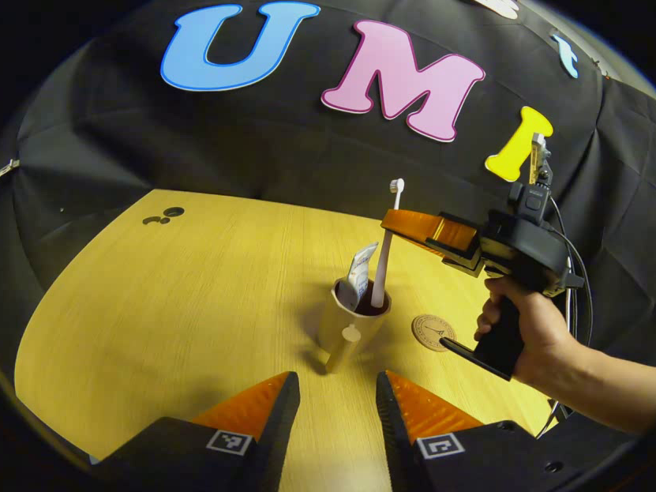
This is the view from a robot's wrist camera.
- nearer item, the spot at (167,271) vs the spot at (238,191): spot at (167,271)
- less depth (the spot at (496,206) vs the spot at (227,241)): spot at (227,241)
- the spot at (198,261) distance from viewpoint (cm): 41.0
